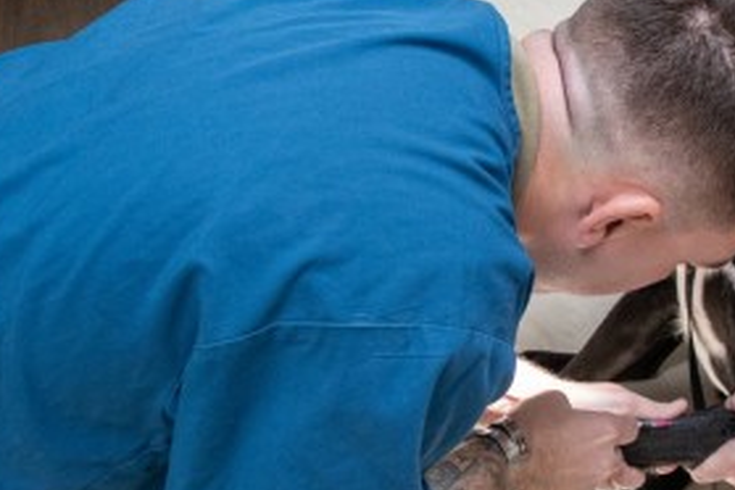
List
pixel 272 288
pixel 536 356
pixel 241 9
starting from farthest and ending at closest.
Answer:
pixel 536 356 > pixel 241 9 > pixel 272 288

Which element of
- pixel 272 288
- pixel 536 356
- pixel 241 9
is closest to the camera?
pixel 272 288

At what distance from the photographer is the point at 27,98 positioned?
3.00ft

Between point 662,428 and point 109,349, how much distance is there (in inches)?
26.3

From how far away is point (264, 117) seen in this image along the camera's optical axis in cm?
85

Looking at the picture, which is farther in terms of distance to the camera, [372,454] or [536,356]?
[536,356]

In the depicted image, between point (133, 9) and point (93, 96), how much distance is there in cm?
13

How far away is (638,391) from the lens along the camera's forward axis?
69.9 inches

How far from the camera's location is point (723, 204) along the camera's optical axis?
95 centimetres

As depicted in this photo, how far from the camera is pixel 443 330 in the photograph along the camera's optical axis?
2.70 ft

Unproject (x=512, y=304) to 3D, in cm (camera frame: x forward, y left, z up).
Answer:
(89, -10, -4)

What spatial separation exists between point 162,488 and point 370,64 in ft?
1.22

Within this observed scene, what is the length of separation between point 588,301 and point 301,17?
43.3 inches

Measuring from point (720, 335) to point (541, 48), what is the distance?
638mm

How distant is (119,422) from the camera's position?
92 cm

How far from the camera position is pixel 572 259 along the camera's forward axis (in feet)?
3.32

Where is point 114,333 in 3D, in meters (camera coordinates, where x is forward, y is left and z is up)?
(0.86, 0.16, -0.06)

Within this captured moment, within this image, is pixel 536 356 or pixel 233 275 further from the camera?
pixel 536 356

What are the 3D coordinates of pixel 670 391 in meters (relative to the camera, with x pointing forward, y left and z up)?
(1.79, -0.41, -0.20)

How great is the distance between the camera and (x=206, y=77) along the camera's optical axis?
34.6 inches

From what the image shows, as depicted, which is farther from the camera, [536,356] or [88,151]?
[536,356]

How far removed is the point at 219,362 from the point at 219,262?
63 millimetres

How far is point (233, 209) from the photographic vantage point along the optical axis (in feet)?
2.68
